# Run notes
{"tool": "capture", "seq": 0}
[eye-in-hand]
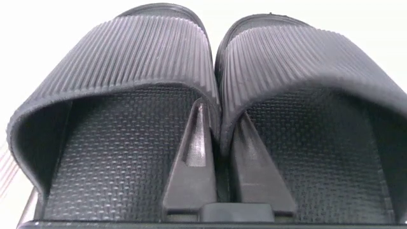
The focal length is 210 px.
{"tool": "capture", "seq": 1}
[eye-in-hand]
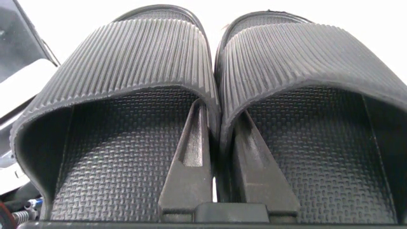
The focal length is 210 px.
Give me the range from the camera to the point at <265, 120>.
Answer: 11.5 centimeters.
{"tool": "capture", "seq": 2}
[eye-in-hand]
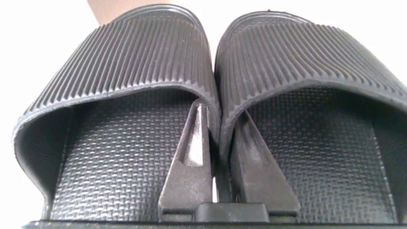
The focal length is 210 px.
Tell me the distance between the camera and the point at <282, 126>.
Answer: 13.0 centimeters.
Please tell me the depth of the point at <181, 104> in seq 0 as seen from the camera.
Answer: 13.3 centimeters.
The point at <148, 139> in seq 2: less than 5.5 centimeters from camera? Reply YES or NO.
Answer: NO.
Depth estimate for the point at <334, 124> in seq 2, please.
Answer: 13.3 centimeters.
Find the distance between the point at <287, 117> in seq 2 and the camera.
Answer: 13.3 centimeters.
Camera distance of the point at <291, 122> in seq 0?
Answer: 13.3 centimeters.
